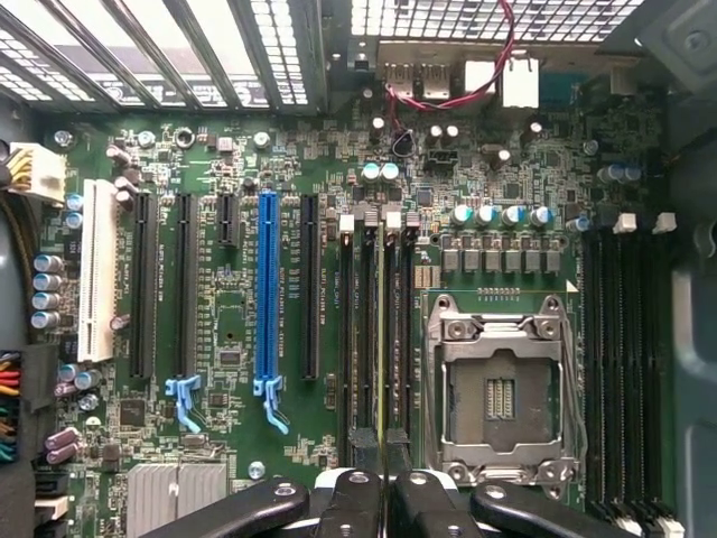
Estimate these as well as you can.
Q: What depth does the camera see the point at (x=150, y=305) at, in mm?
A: 215
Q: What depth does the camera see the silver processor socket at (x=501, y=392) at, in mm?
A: 221
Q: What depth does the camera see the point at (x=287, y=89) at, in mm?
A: 198
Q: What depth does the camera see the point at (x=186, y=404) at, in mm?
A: 206
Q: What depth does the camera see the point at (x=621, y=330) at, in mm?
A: 223
